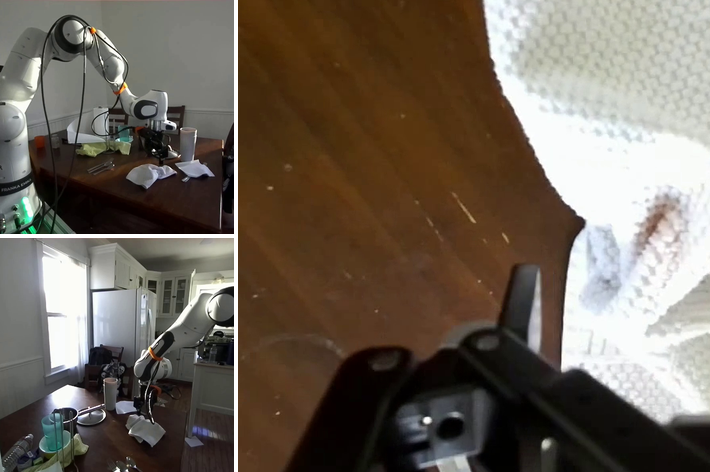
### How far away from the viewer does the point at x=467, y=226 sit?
0.255 m.

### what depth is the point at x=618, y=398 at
0.091 m.

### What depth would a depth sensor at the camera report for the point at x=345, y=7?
0.229 m.

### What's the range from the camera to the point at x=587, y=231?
0.244 m.

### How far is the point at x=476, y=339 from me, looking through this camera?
0.118 m.

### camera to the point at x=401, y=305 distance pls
0.273 m.

